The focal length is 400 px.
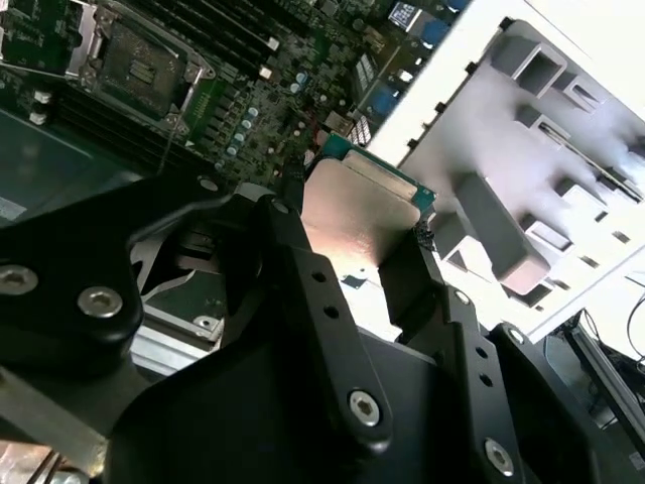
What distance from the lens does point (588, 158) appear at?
0.344m

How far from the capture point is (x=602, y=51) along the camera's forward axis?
1.069ft

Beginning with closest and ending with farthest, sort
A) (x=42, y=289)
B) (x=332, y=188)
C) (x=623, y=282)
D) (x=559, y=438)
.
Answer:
(x=42, y=289) < (x=559, y=438) < (x=332, y=188) < (x=623, y=282)

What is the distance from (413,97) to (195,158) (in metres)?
0.236

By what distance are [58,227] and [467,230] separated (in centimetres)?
36.7

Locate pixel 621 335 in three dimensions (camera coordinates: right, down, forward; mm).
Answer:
(1139, 361, 1499)

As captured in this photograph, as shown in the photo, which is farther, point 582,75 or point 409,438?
point 582,75

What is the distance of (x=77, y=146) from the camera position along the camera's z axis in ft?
1.159

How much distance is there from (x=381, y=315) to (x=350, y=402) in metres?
0.445

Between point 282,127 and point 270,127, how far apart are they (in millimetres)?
11

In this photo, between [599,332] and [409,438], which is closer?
[409,438]

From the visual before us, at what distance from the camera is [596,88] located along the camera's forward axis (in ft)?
1.082

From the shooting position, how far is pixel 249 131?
13.73 inches

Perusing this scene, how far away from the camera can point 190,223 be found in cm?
9.9

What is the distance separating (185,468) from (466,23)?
0.188 m

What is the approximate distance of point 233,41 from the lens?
30.9cm

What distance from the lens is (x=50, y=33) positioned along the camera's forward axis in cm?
30.9

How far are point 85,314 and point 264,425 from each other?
3.2cm

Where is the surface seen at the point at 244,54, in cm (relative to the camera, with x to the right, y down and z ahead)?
(-6.0, -14.6, 31.4)

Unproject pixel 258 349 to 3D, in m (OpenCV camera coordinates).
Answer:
(-0.011, 0.020, 0.072)

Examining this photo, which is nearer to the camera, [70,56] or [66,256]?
[66,256]

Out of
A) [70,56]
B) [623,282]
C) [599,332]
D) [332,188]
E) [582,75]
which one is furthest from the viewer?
[599,332]

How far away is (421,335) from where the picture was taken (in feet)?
0.366
